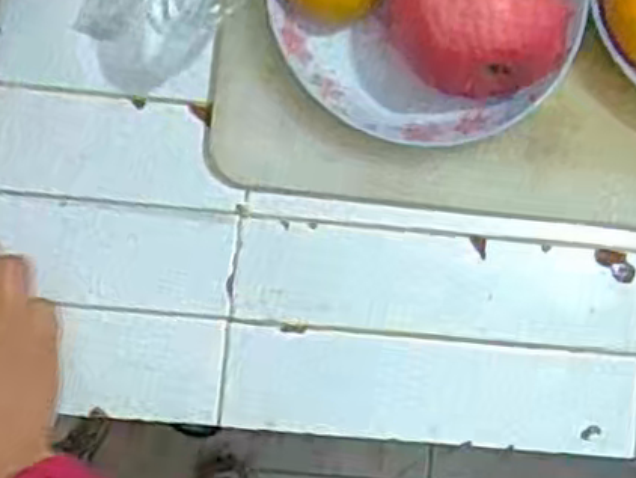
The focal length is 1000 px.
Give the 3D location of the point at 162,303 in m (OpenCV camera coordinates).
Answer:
(-0.087, 0.037, 0.564)

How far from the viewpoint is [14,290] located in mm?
524

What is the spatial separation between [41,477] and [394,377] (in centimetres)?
20.7

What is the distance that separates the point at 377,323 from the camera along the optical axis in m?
0.566

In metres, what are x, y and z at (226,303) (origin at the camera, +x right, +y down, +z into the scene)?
(-0.051, 0.037, 0.563)

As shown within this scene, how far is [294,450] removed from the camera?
1224 millimetres

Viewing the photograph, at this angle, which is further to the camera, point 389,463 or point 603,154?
point 389,463

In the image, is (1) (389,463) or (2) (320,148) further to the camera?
(1) (389,463)

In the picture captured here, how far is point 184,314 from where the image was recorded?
1.848ft

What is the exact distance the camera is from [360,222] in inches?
22.31

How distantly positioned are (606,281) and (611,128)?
88mm

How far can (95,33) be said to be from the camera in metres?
0.572

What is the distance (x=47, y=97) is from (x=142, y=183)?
0.233ft

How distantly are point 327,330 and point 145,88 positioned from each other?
0.171m

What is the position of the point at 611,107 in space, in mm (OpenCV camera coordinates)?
(162, -72, 544)

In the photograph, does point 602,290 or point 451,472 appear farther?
point 451,472

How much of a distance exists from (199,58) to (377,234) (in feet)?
0.462

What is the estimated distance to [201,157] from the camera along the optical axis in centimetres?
56.9

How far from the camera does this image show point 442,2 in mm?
472

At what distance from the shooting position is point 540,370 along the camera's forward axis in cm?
56.1

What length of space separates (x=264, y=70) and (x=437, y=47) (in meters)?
0.121
